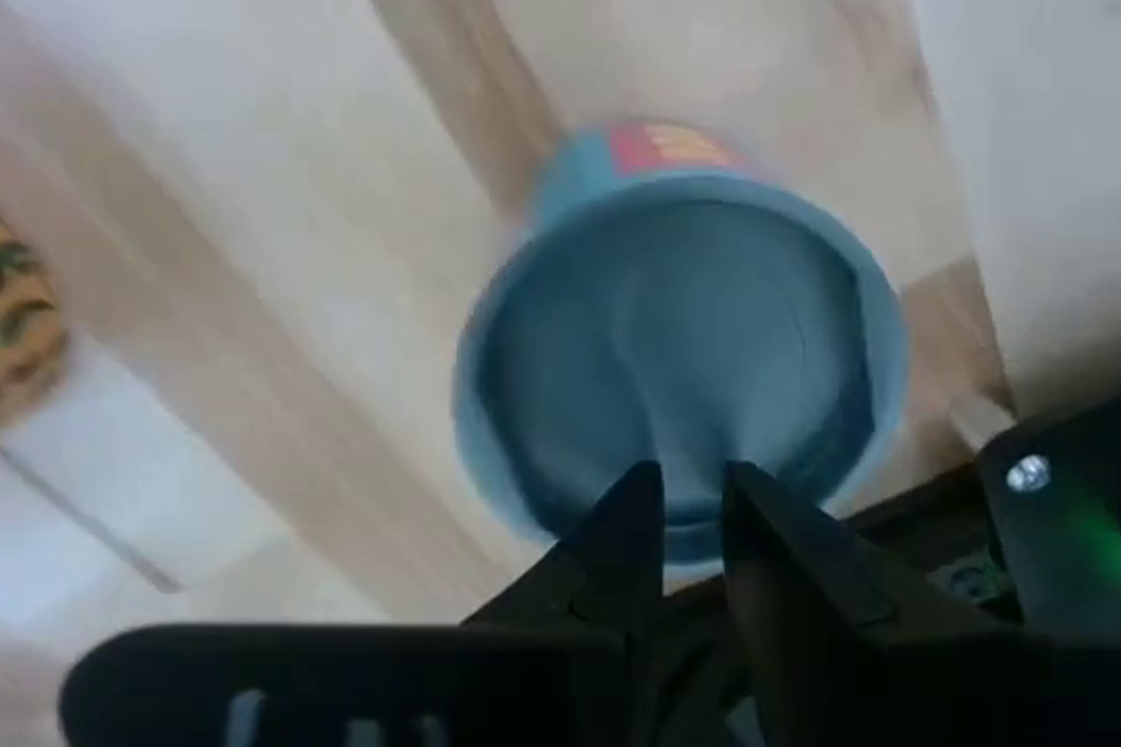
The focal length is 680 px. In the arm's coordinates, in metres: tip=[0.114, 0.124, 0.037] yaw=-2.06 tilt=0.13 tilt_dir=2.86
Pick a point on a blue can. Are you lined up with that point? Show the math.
Blue can: pixel (673, 341)
Spot straight below the gripper: (695, 484)
Gap right in the image: about -0.004 m
Gap up in the image: about 0.024 m
Image right, in the arm's axes = (cos(yaw), sin(yaw)) = (cos(-2.06), sin(-2.06)) = (-0.470, -0.883)
Image up, in the arm's axes = (-sin(yaw), cos(yaw)) = (0.883, -0.470)
Move = gap right * image right + gap up * image up = -0.004 * (-0.470, -0.883) + 0.024 * (0.883, -0.470) = (0.023, -0.008) m
Target = tip + move = (0.114, 0.124) + (0.023, -0.008) = (0.137, 0.116) m
Distance to move = sqrt(0.023^2 + (-0.008)^2) = 0.024 m
Lined up (within 0.02 m)? 0.024 >= 0.02, so no
